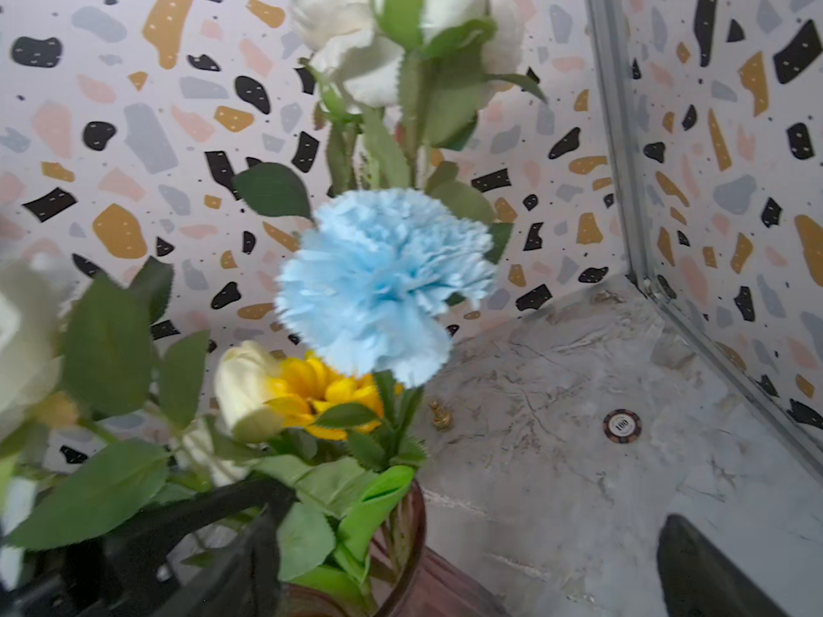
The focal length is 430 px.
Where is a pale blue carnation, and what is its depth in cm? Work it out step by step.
Location: (373, 274)
Edges: (335, 368), (434, 199)
Span in the image = sqrt((434 - 335)^2 + (368 - 199)^2) = 196 px
Actual span: about 6.4 cm
Distance from the camera = focal length * actual span / span in the image = 430 * 6.4 / 196 = 14.0 cm
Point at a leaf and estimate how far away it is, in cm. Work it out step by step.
Location: (102, 494)
Edges: (68, 478), (113, 528)
Span in the image = sqrt((113 - 68)^2 + (528 - 478)^2) = 67 px
Actual span: about 2.5 cm
Distance from the camera = focal length * actual span / span in the image = 430 * 2.5 / 67 = 16.0 cm
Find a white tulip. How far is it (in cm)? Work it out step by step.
Location: (253, 422)
Edges: (243, 342), (251, 442)
Span in the image = sqrt((251 - 243)^2 + (442 - 342)^2) = 100 px
Actual span: about 4.3 cm
Distance from the camera = focal length * actual span / span in the image = 430 * 4.3 / 100 = 18.5 cm
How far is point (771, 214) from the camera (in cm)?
38.4
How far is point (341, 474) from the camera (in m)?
0.22
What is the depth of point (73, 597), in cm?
17.2
